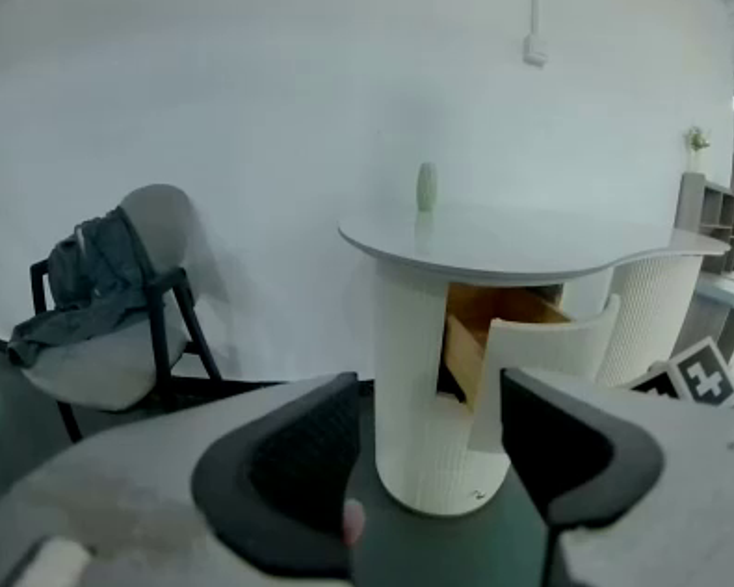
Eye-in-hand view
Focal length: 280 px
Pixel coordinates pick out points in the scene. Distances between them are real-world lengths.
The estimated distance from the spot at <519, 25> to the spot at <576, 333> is 102.0 centimetres.
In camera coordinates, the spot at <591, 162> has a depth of 79.2 centimetres.
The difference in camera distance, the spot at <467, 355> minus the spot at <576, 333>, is 11.2 centimetres.
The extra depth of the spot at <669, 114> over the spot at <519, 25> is 11.7 centimetres.
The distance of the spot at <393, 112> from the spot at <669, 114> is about 144.3 centimetres.
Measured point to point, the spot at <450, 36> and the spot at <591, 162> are 74.0 centimetres apart.
